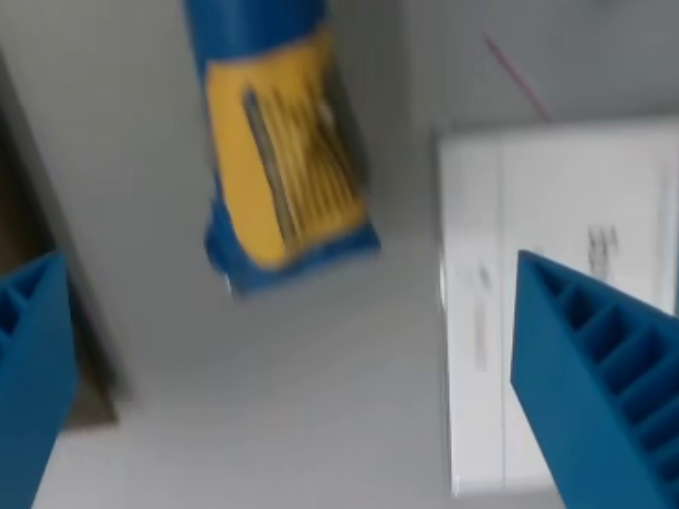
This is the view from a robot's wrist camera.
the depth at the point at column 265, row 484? 32.0 cm or so.
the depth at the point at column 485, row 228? 28.8 cm or so.
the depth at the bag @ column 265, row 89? 23.9 cm or so.
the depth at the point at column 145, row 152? 28.0 cm or so.
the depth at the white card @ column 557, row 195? 28.5 cm or so.
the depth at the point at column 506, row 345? 30.2 cm or so.
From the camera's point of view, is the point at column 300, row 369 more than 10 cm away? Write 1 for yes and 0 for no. 1
